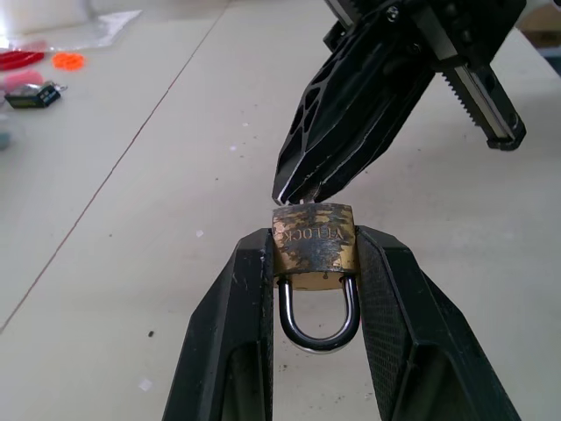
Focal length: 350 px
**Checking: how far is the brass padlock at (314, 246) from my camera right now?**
~92 mm

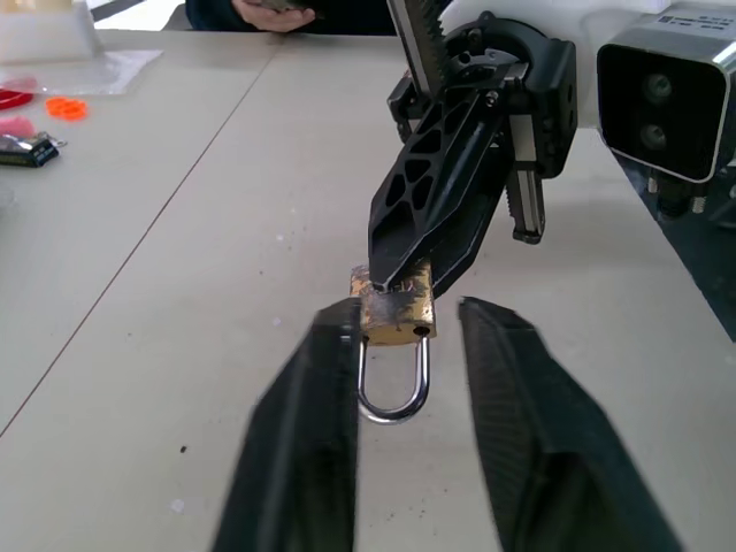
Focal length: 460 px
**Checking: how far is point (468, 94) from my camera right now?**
~142 mm

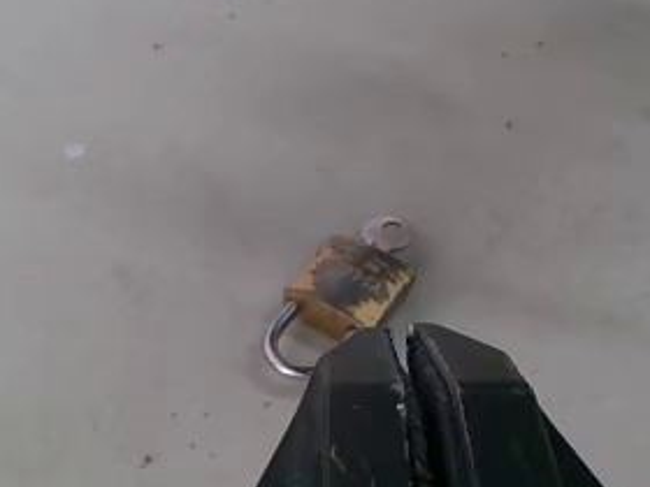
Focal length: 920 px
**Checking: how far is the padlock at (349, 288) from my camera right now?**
~214 mm

